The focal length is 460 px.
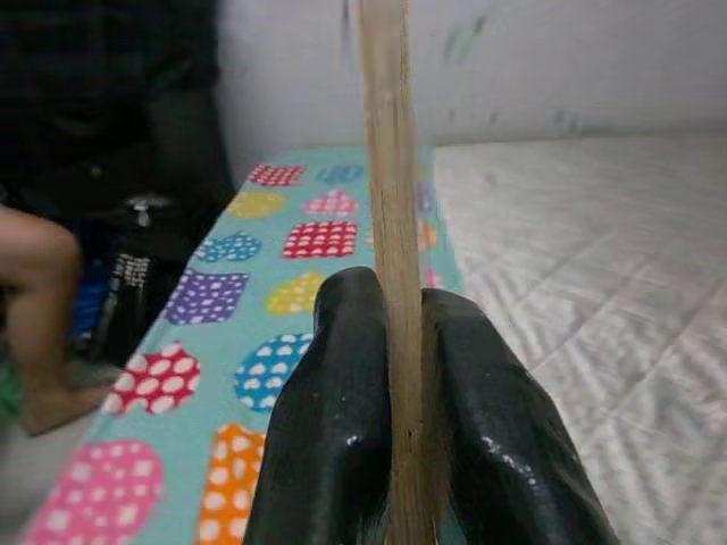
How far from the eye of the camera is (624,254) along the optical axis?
760 mm

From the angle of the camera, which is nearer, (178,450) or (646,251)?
(178,450)

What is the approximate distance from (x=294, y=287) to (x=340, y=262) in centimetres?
9.8

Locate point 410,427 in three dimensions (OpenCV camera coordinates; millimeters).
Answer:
(8, 28, 83)

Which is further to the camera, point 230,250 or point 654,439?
point 230,250

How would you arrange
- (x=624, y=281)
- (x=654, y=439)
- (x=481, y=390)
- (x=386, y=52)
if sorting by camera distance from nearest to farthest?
(x=481, y=390) < (x=386, y=52) < (x=654, y=439) < (x=624, y=281)

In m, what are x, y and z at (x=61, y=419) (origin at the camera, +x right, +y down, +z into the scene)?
(-0.691, 0.336, 1.041)

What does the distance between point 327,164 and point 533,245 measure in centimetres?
62.3

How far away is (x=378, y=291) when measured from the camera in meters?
0.087

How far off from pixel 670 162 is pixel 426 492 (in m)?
1.264

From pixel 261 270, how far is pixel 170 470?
1.286 feet

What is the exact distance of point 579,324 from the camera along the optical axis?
620 millimetres

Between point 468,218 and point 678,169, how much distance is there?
539 millimetres

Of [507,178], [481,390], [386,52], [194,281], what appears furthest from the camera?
[507,178]

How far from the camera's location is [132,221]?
44.15 inches

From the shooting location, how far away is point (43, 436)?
1.038 meters

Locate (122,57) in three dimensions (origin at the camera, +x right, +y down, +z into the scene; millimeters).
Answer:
(-480, -418, 901)

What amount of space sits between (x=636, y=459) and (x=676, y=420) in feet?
0.240

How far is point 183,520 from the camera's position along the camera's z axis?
42.5 centimetres

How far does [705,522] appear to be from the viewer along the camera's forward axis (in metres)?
0.391

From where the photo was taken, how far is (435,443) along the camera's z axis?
7.2 centimetres

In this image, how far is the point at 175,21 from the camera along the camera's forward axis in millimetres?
917

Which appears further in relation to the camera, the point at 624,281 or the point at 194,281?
the point at 194,281
